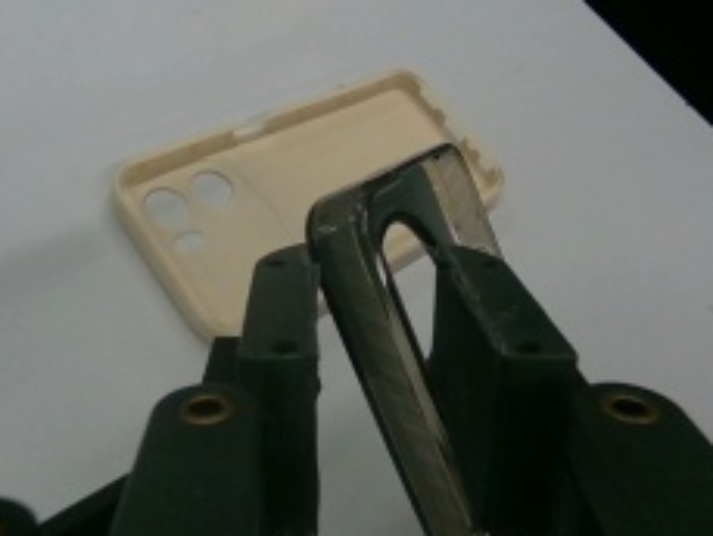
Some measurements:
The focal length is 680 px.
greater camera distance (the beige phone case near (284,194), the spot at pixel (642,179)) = spot at pixel (642,179)
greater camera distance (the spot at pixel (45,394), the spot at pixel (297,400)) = spot at pixel (45,394)
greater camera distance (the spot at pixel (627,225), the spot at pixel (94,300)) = spot at pixel (627,225)
